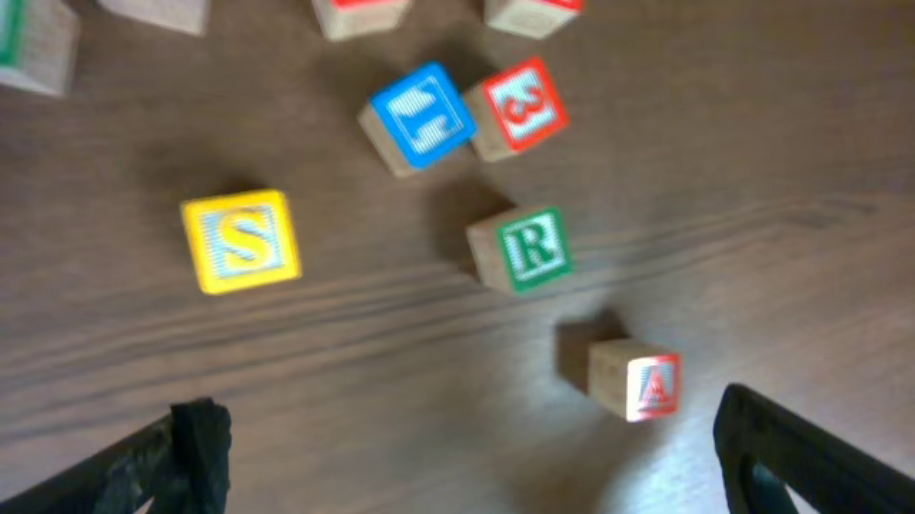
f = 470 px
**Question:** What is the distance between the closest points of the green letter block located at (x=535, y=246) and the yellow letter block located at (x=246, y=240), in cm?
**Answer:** 7.8 centimetres

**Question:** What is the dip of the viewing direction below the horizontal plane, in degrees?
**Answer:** 70 deg

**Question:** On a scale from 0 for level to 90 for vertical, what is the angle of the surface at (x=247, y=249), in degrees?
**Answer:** 2 deg

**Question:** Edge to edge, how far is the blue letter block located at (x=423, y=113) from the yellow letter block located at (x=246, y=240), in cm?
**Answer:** 4.4 centimetres

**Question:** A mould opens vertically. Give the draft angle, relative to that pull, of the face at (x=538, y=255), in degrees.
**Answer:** 85 deg

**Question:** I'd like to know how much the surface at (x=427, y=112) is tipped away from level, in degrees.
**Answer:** 1 deg

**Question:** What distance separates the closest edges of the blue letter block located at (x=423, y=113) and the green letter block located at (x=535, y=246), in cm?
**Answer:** 3.6 centimetres

